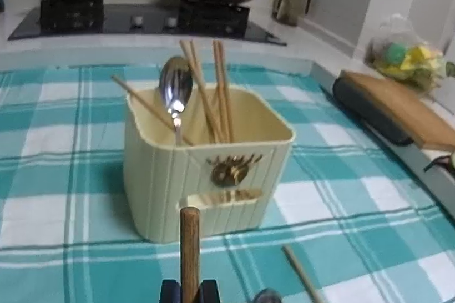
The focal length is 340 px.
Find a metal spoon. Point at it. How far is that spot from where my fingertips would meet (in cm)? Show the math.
Where the fingertips would meet: pixel (185, 292), depth ≈ 13.1 cm
Metal spoon: pixel (175, 82), depth ≈ 36.3 cm
Forward = object depth - fingertip depth = 36.3 - 13.1 = 23.2 cm
Right of the fingertips ≈ -1.2 cm
Down from the fingertips ≈ -16.8 cm
Distance = sqrt(forward^2 + right^2 + down^2) = sqrt(23.2^2 + (-1.2)^2 + (-16.8)^2) = 28.7 cm
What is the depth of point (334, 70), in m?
0.780
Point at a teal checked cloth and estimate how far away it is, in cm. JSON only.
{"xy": [11, 262], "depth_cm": 31.8}
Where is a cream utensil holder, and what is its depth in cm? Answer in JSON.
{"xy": [230, 182], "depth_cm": 33.0}
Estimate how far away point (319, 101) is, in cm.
75.2
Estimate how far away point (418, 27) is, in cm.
81.6
